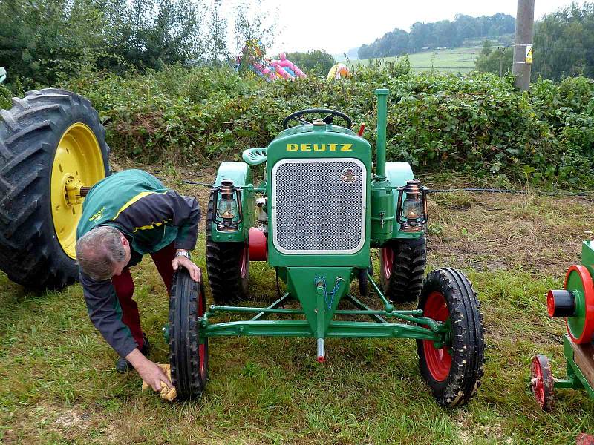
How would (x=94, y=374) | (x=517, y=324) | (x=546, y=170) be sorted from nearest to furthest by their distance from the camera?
(x=94, y=374), (x=517, y=324), (x=546, y=170)

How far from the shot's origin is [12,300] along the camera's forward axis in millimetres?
4070

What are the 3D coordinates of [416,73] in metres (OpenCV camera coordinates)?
(1.90, -2.37, 8.95)

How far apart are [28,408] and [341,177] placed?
6.67 feet

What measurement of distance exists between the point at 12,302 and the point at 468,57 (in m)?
13.5

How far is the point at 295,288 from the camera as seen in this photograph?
2.98 metres

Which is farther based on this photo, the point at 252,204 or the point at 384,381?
the point at 252,204

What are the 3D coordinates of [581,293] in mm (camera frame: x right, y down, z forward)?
(1354, 337, 2686)

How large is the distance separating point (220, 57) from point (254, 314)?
9811mm

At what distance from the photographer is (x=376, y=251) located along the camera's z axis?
517 centimetres

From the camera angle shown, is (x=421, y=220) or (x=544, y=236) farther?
(x=544, y=236)

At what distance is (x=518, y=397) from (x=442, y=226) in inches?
114

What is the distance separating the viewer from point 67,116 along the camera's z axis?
13.6ft

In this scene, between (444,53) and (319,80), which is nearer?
(319,80)

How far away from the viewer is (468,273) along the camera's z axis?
4.68 m

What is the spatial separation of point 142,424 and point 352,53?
943cm

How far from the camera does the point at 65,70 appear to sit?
371 inches

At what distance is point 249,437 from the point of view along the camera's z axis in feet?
9.00

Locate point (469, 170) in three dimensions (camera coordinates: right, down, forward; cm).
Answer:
(218, -65, 713)

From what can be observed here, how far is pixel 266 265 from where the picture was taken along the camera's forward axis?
4.88 metres

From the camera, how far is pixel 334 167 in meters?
2.95

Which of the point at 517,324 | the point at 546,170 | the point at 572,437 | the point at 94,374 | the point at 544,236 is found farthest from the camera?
the point at 546,170

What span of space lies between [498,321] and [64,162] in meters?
3.39
